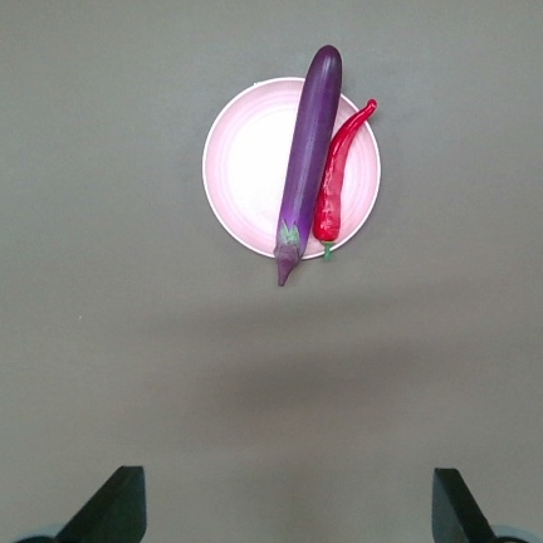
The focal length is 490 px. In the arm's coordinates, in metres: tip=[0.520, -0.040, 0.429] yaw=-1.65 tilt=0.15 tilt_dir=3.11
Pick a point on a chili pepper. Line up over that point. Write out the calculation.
Chili pepper: at (327, 208)
Spot straight below the gripper: (309, 261)
Gap right in the image ≈ 0.022 m
Gap up in the image ≈ 0.064 m
Image right, in the arm's axes = (cos(yaw), sin(yaw)) = (cos(-1.65), sin(-1.65)) = (-0.079, -0.997)
Image up, in the arm's axes = (-sin(yaw), cos(yaw)) = (0.997, -0.079)
Move = gap right × image right + gap up × image up = 0.022 × (-0.079, -0.997) + 0.064 × (0.997, -0.079) = (0.062, -0.027) m
Target = tip + move = (0.520, -0.040) + (0.062, -0.027) = (0.582, -0.067) m
Distance to move = √(0.062² + (-0.027)²) = 0.068 m
Already lined up (within 0.02 m)? 0.068 ≥ 0.02, so no
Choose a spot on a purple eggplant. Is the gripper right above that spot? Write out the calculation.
Purple eggplant: at (319, 101)
Spot straight below the gripper: (309, 261)
Gap right in the image ≈ 0.016 m
Gap up in the image ≈ 0.173 m
Image right, in the arm's axes = (cos(yaw), sin(yaw)) = (cos(-1.65), sin(-1.65)) = (-0.079, -0.997)
Image up, in the arm's axes = (-sin(yaw), cos(yaw)) = (0.997, -0.079)
Move = gap right × image right + gap up × image up = 0.016 × (-0.079, -0.997) + 0.173 × (0.997, -0.079) = (0.171, -0.030) m
Target = tip + move = (0.520, -0.040) + (0.171, -0.030) = (0.691, -0.070) m
Distance to move = √(0.171² + (-0.030)²) = 0.174 m
Lined up (within 0.02 m)? 0.174 ≥ 0.02, so no
